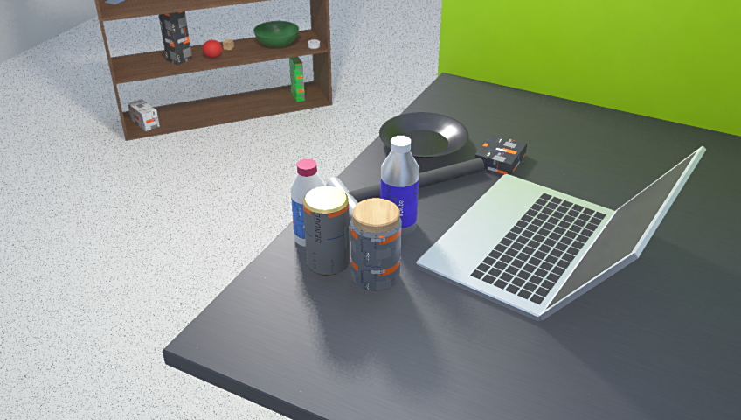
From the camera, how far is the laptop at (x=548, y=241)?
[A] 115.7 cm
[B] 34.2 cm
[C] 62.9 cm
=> [A] 115.7 cm
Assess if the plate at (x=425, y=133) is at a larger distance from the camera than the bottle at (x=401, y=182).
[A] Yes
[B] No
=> [A] Yes
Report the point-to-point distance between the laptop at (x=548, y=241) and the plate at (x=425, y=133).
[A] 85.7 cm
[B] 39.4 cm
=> [B] 39.4 cm
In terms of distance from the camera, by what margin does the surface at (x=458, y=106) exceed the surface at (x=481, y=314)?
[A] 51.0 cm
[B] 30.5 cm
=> [A] 51.0 cm
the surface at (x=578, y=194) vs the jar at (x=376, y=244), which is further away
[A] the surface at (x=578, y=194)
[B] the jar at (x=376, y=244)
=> [A] the surface at (x=578, y=194)
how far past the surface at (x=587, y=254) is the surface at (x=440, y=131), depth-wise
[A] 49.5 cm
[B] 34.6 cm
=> [B] 34.6 cm
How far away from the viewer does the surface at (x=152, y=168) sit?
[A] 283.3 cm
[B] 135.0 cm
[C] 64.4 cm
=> [A] 283.3 cm
